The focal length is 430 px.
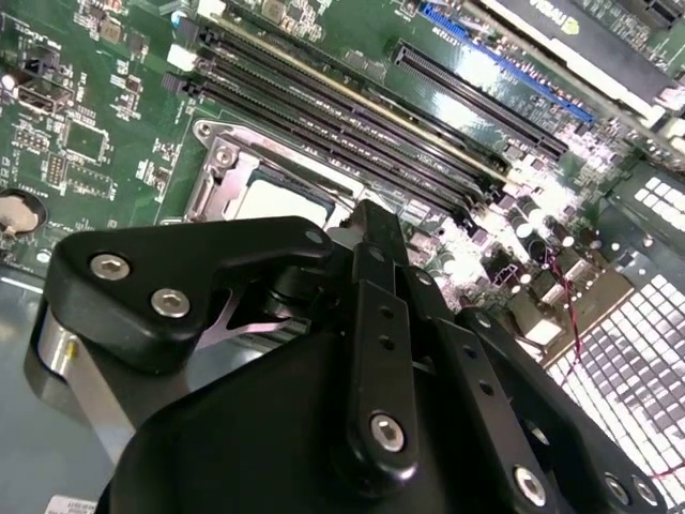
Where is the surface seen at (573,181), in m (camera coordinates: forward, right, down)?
(0.210, 0.116, -0.036)

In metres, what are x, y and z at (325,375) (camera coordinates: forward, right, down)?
(0.081, -0.003, 0.023)

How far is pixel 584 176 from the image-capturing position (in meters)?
0.209

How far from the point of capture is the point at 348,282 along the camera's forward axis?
10.9 cm

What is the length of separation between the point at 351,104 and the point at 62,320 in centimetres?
14.1

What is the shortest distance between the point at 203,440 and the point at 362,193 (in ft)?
0.522

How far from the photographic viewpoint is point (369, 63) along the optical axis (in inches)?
6.88

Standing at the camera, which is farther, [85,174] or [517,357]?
[85,174]

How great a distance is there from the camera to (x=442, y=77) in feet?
0.557

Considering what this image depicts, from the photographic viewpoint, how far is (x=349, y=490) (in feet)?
0.203

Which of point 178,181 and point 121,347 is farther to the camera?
point 178,181

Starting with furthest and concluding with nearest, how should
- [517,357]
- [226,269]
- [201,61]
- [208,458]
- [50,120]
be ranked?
[50,120], [201,61], [517,357], [226,269], [208,458]

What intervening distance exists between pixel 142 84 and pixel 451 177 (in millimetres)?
143

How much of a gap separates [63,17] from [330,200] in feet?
0.420

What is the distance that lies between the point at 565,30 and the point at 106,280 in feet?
0.397

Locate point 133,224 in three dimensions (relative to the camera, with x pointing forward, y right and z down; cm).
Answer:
(21.3, -10.5, -1.5)

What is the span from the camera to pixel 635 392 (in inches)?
7.28

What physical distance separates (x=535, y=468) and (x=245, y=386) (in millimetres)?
51

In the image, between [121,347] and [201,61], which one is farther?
[201,61]

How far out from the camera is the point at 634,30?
17.3 centimetres

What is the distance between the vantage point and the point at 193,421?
0.200ft

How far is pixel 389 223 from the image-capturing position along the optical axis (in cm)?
14.9

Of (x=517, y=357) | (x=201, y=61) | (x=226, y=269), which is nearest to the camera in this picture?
(x=226, y=269)
